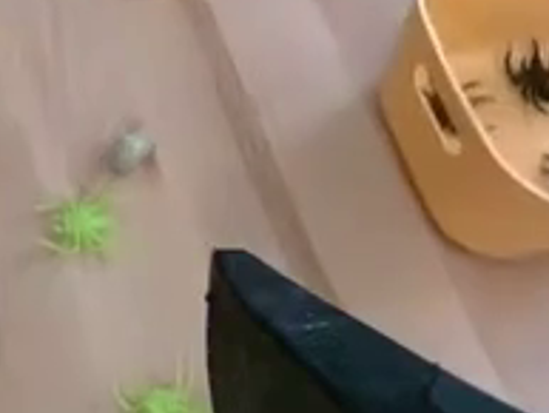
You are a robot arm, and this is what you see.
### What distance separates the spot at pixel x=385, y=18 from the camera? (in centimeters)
Estimated at 40.2 centimeters.

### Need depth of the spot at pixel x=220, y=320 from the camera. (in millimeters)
About 101 millimeters from the camera.

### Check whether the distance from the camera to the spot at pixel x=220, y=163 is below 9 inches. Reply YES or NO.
NO

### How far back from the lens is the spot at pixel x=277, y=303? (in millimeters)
Maybe 95 millimeters.

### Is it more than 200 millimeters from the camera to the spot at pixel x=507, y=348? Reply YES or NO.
YES

